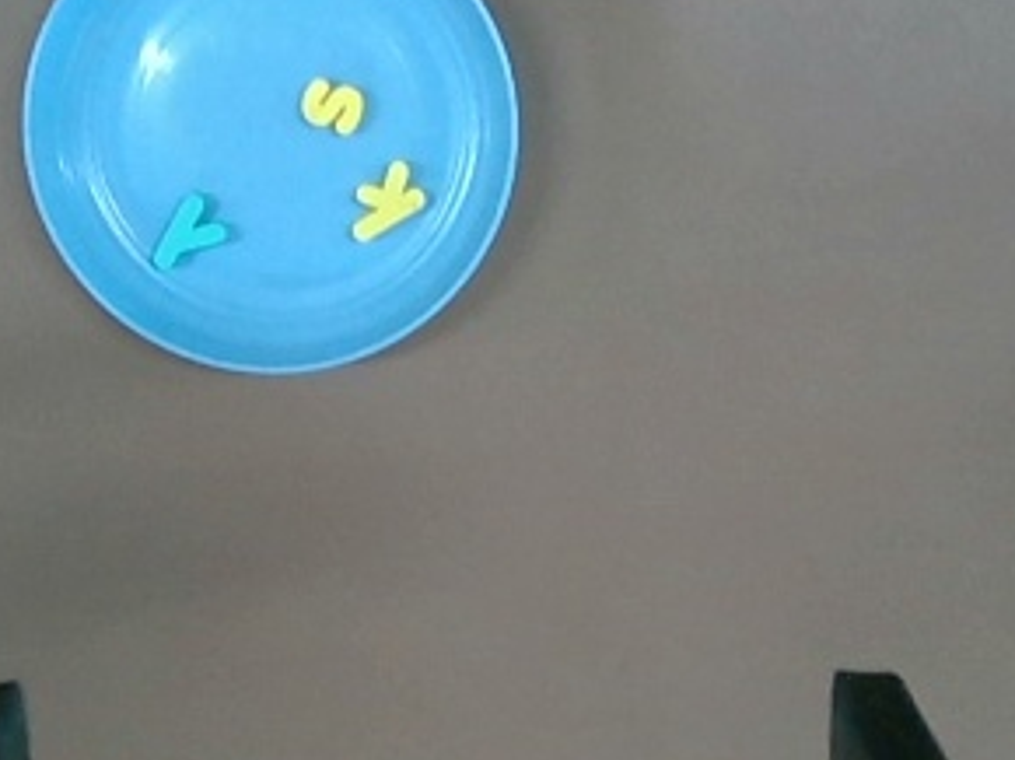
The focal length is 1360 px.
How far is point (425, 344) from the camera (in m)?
0.576
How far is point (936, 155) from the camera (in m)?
0.573
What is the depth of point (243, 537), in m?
0.583
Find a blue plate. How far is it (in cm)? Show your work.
Position in the image: (204, 159)
Endpoints: (26, 127), (516, 127)
Size in the image = 516 - 26 = 490 px
Actual size ~ 19.6 cm
Distance from the camera = focal length * actual size / size in the image = 1360 * 19.6 / 490 = 54.4 cm
